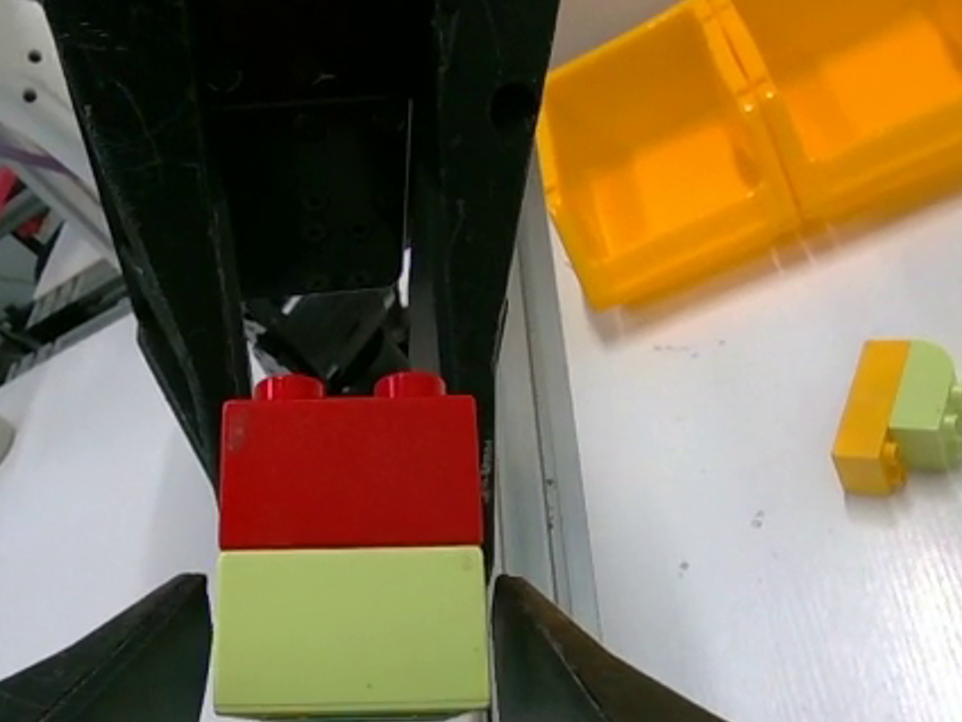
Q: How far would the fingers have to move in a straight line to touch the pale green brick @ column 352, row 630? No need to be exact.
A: Around 5 cm to the pale green brick @ column 352, row 630.
